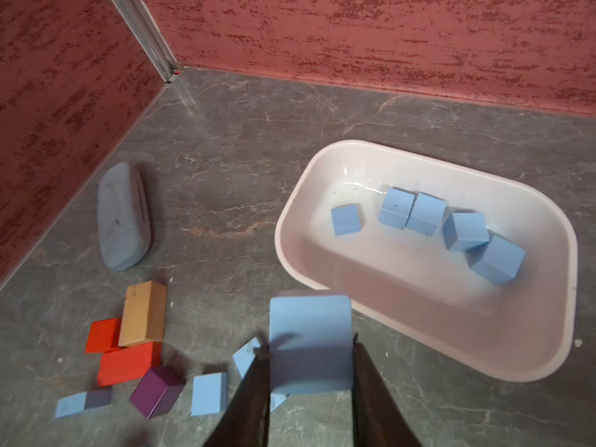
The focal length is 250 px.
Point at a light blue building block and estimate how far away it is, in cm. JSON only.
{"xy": [498, 261], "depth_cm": 23.8}
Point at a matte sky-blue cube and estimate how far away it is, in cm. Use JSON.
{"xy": [396, 207], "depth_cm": 27.8}
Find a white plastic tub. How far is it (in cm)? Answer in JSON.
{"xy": [503, 329], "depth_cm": 23.4}
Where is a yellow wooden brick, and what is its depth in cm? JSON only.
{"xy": [145, 301], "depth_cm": 27.4}
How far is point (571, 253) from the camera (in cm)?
20.1
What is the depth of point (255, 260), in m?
0.310
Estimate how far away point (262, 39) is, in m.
0.441
